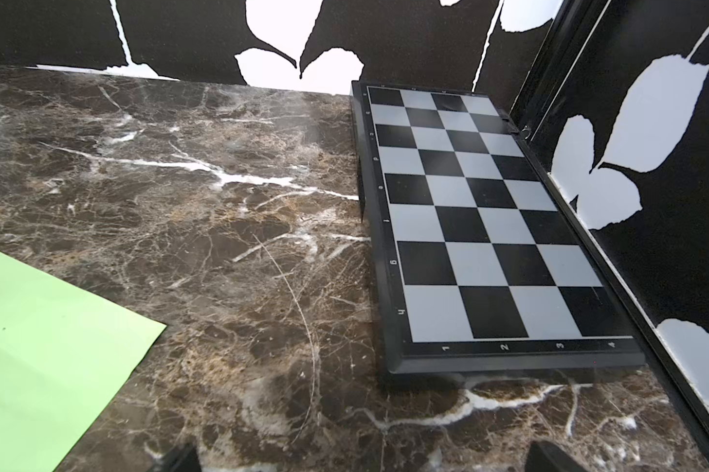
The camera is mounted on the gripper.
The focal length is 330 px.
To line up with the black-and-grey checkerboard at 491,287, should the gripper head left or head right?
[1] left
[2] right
2
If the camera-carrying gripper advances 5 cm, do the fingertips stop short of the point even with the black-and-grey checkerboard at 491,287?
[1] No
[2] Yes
2
